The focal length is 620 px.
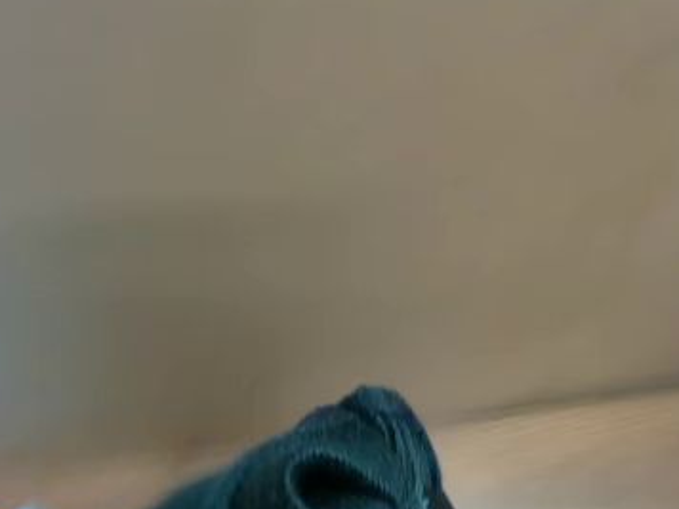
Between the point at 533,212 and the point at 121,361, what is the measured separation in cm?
34.6

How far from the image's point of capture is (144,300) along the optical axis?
0.463 meters

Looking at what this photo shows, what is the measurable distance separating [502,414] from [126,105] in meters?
0.517

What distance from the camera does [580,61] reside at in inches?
13.87

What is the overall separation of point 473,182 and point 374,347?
0.203 meters

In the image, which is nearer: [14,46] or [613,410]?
[14,46]

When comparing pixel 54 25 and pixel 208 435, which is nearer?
pixel 54 25

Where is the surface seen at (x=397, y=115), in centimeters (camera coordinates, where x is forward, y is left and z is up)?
(36.4, -3.5, 8.1)

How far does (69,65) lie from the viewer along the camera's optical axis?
12.56 inches

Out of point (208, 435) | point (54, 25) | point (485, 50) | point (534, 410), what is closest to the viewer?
point (54, 25)

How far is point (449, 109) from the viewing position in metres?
0.365

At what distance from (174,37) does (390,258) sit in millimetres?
220

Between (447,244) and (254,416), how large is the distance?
28.2 centimetres

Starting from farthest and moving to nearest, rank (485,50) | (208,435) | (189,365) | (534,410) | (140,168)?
(534,410), (208,435), (189,365), (140,168), (485,50)

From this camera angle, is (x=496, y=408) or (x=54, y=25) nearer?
(x=54, y=25)

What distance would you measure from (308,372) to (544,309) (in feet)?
0.740

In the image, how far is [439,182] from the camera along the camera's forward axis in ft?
1.347

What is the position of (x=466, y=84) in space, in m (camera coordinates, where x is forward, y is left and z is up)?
(0.354, -0.073, 0.097)

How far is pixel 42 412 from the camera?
0.559 meters

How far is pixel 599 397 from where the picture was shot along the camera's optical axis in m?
0.694

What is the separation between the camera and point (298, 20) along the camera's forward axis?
313 millimetres

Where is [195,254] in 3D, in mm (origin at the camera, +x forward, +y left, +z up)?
(432, 96, -1)

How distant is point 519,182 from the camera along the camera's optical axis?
16.62 inches
